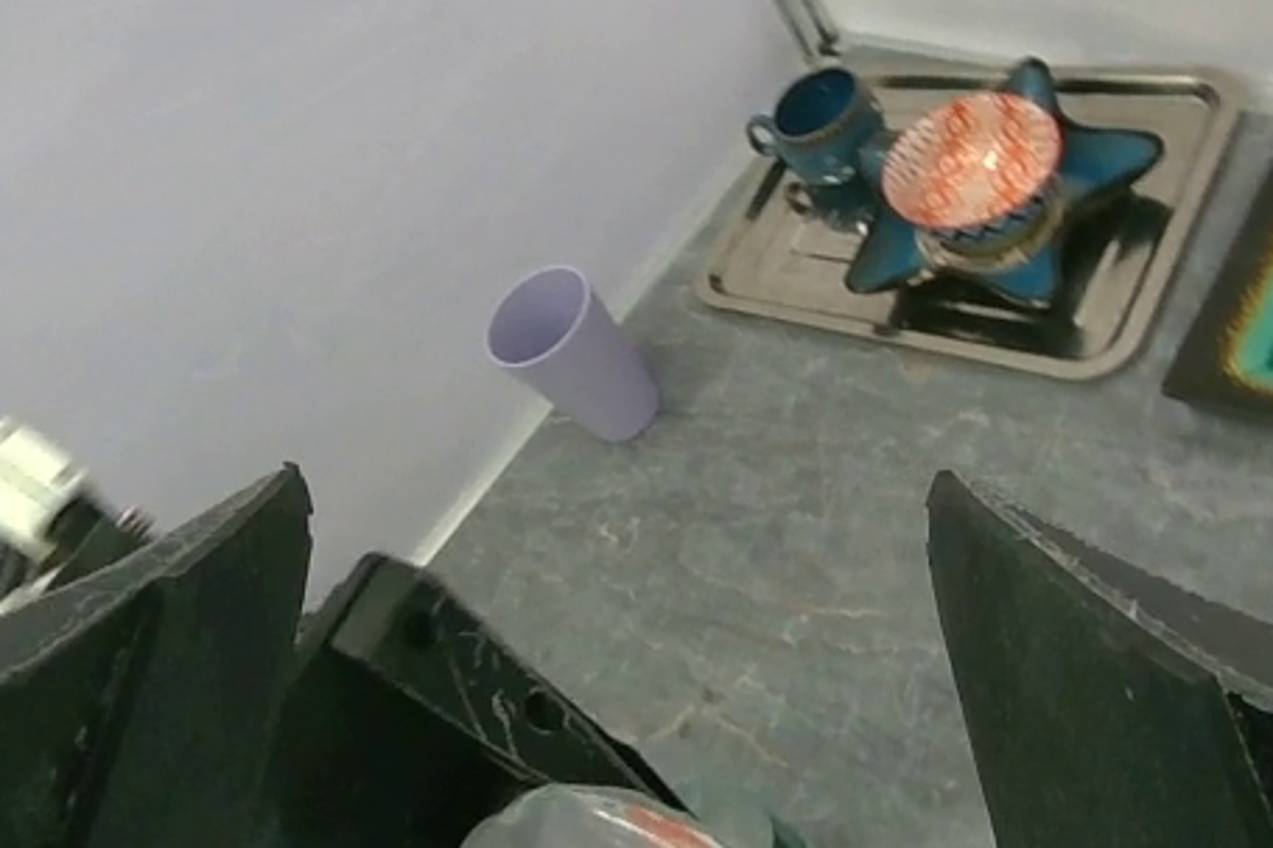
Operator: A person faces the camera. To push the blue cup at column 821, row 124 toward the lilac cup at column 560, row 342, which way should they slide it, their left or right?
Robot: right
Operator: From the camera's view, does putting your hand on the left side of the lilac cup at column 560, row 342 and pushing move the lilac cup at column 560, row 342 toward the blue cup at column 821, row 124?
Robot: yes
Operator: Would pulling the red-patterned bowl at column 977, row 160 to the right bring it closer to the centre of the photo?
Robot: no
